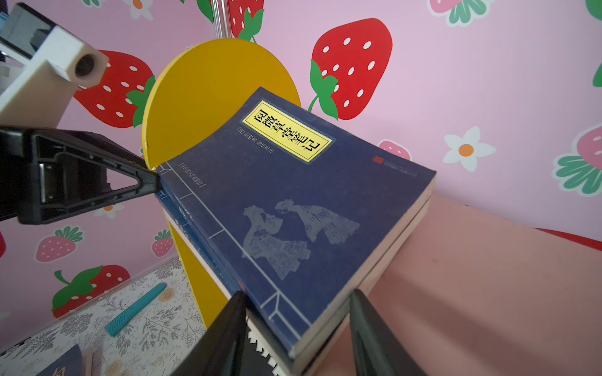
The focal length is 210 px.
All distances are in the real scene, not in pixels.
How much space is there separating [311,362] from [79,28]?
0.697 m

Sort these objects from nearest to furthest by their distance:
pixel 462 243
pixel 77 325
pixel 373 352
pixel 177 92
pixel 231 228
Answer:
pixel 373 352 → pixel 231 228 → pixel 462 243 → pixel 177 92 → pixel 77 325

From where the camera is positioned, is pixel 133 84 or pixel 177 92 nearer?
pixel 177 92

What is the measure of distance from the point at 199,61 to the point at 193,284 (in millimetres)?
235

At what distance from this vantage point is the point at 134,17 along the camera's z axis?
496 mm

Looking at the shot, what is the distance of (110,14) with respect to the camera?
1.536ft

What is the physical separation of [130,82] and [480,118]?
2.406 ft

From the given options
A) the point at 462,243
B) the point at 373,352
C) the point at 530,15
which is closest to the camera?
the point at 373,352

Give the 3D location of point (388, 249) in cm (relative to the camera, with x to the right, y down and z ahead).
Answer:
(5.2, 3.5, 12.0)

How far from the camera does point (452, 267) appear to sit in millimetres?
141

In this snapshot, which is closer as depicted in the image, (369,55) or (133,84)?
(369,55)

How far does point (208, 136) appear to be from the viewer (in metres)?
0.209

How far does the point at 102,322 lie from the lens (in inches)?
20.41

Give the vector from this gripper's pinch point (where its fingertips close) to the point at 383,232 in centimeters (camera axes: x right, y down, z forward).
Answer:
(4.5, -2.7, 1.3)

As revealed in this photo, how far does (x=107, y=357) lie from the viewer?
0.457m

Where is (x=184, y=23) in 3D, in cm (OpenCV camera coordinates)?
(-30.4, -40.4, 56.7)

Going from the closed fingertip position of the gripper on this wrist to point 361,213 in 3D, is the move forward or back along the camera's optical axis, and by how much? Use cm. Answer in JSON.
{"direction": "forward", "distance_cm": 2.3}

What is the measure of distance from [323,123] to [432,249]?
0.125 metres

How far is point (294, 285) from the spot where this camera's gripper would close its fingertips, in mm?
11

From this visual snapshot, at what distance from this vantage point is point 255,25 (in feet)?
1.827

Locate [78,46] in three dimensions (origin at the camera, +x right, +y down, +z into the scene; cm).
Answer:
(-17.0, -10.0, 16.3)

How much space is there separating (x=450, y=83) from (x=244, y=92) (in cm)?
30.0

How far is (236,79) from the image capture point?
217 mm

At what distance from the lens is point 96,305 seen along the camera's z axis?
55.6cm

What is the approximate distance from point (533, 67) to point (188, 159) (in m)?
0.397

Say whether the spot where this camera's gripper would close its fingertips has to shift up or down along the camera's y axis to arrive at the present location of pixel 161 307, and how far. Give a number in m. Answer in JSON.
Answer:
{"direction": "down", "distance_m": 0.252}

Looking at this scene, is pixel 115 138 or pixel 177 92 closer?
pixel 177 92
